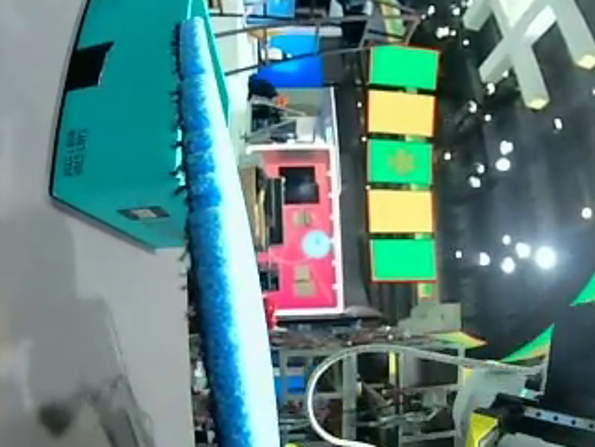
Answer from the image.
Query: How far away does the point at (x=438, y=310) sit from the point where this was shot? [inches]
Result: Estimated at 247.9 in.
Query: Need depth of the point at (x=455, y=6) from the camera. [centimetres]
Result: 624.3 cm or so.
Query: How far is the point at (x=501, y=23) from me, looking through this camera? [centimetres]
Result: It's 500.0 cm away.
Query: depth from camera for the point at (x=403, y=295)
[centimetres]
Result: Roughly 665.6 cm from the viewpoint.
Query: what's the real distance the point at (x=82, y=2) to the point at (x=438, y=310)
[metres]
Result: I get 6.713 m.
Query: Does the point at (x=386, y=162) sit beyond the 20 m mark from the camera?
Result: no
